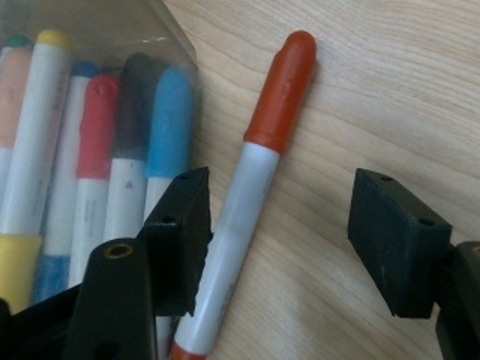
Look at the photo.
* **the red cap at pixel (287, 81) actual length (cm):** 4.7
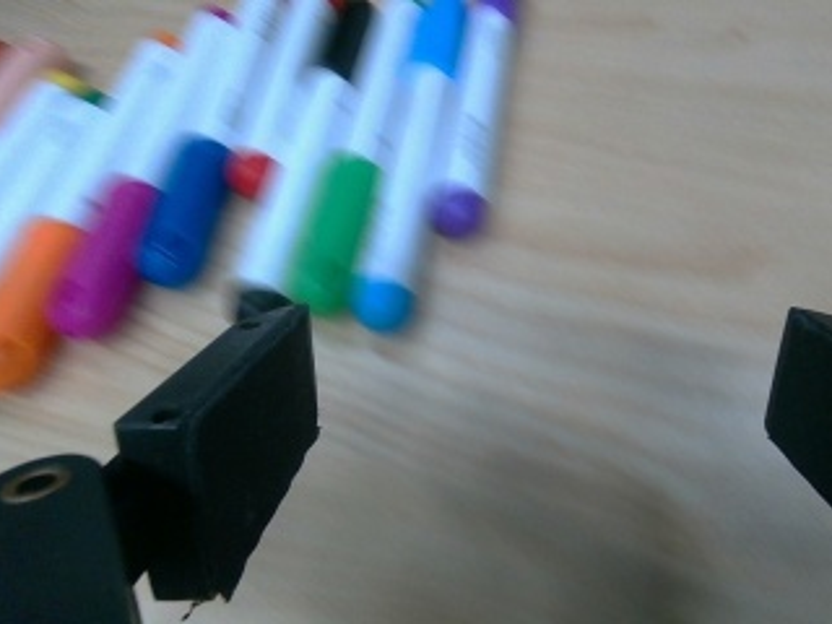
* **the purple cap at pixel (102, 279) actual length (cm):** 4.6
